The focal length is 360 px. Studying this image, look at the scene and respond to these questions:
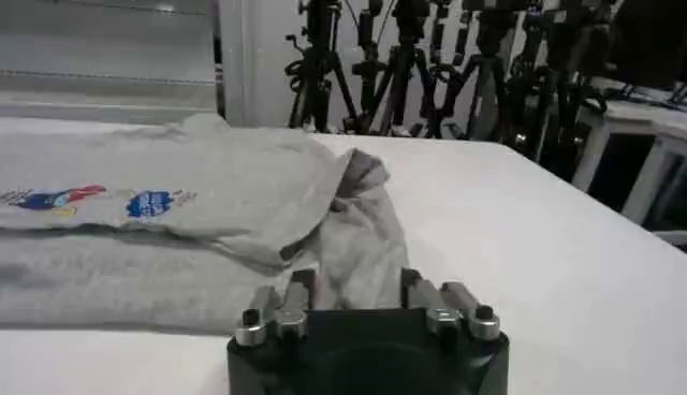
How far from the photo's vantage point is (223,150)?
410mm

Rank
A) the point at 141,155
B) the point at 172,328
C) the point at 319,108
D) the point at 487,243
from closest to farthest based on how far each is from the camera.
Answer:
the point at 172,328 < the point at 487,243 < the point at 141,155 < the point at 319,108

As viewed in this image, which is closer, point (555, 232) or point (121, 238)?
point (121, 238)

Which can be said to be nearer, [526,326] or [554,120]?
[526,326]

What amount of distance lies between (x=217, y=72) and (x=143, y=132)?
1.192 ft

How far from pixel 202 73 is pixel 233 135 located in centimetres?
86.9

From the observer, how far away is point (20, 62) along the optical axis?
1.077 metres

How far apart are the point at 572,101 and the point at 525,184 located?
0.869 m

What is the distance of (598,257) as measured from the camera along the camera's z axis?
0.959 feet

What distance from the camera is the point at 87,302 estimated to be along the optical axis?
0.192 metres

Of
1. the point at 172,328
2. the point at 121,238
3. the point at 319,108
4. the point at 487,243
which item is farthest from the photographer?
the point at 319,108

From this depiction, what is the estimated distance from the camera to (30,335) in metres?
0.181

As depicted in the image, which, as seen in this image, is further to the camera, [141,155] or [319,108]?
[319,108]

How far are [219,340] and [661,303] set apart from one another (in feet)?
0.973

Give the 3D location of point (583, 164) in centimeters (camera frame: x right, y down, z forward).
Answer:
(80.7, -13.5, 120.7)

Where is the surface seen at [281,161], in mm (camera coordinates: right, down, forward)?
(-73, -47, 394)

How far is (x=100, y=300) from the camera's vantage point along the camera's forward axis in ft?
0.636

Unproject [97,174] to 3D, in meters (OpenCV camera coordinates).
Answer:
(-0.228, -0.027, 0.320)

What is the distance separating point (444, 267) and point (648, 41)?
140.1 cm

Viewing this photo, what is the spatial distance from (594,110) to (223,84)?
1.099 metres

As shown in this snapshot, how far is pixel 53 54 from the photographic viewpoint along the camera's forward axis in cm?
108.7

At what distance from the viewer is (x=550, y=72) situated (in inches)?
43.48

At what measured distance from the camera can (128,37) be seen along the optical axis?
110.1cm
